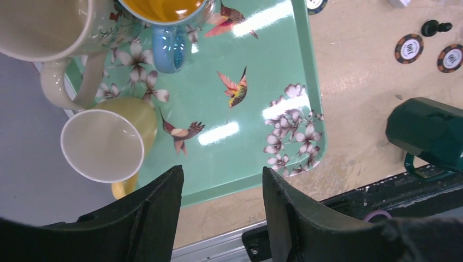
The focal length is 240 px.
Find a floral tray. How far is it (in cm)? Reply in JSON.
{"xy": [242, 94], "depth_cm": 32.8}
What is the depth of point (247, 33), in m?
0.30
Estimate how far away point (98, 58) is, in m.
0.23
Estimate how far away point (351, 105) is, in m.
0.35
